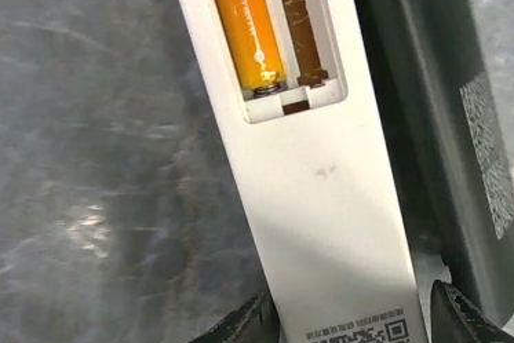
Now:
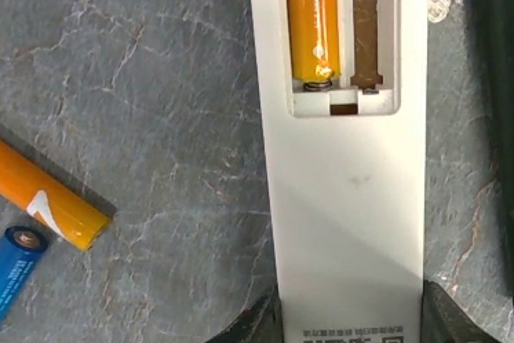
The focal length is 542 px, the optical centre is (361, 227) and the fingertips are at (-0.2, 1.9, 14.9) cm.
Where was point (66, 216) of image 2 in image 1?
out of view
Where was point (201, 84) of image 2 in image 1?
[72, 96]
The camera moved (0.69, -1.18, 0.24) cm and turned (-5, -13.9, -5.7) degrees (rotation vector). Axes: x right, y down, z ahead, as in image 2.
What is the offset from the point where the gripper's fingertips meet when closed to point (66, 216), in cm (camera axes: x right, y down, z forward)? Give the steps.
In image 1: out of view, so can't triangulate
Estimated depth ≈ 13.1 cm
Right of the camera = (x - centre x) * depth / focal length = (66 - 361) * 13.1 / 542 = -7.1 cm
Down from the camera = (y - centre y) * depth / focal length = (216 - 227) * 13.1 / 542 = -0.3 cm
Offset = (right, down, depth) - fingertips = (-7.1, -0.3, 13.1) - (-0.2, 1.9, 14.9) = (-6.9, -2.2, -1.8) cm
Between the fingers? no
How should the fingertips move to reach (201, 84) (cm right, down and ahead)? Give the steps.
In image 1: (72, 96)
Lens distortion: small
Without the rotation = (72, 96) rotated by (5, 13.9, 5.7) degrees = (234, 38)
Parallax in y = 38 - 84 = -46 px
Pixels from centre = 38 - 227 = -189 px
Depth = (focal length * move down - pixels from centre * move ahead) / parallax = (542 * (-1.18) - (-189) * 0.24) / (-46) = (-639.56 - (-45.36)) / (-46) = -594.2 / (-46) = 12.9 cm
Right of the camera = (x - centre x) * depth / focal length = (201 - 361) * 12.9 / 542 = -3.8 cm
Down from the camera = (y - centre y) * depth / focal length = (84 - 227) * 12.9 / 542 = -3.4 cm
Offset = (right, down, depth) - fingertips = (-3.8, -3.4, 12.9) - (-0.2, 1.9, 14.9) = (-3.6, -5.3, -2.0) cm
Between the fingers? no
